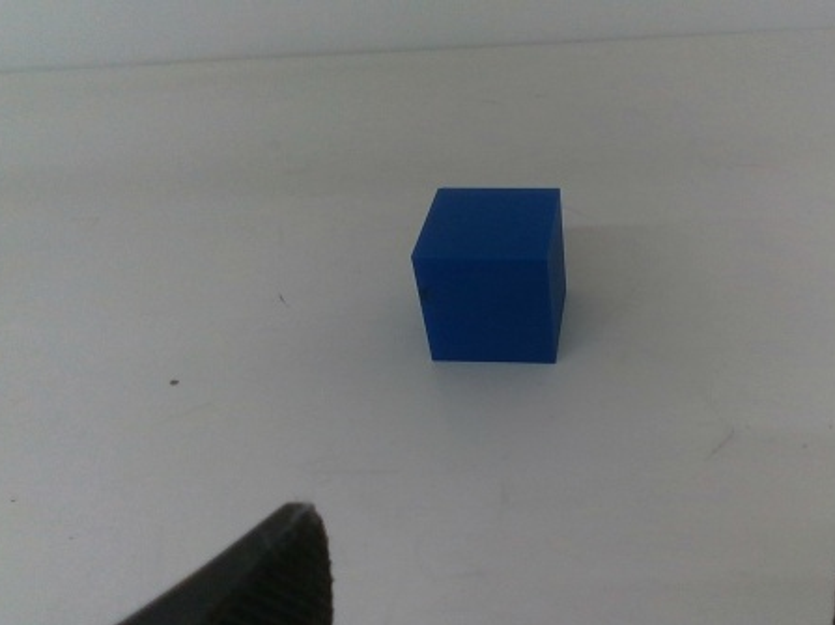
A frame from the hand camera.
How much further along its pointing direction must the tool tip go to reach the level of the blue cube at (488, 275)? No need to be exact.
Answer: Depth-wise, along the approach, the blue cube at (488, 275) lies in front of the fingers by 20 cm.
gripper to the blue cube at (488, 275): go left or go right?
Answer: To reach the blue cube at (488, 275), the hand has to go left.
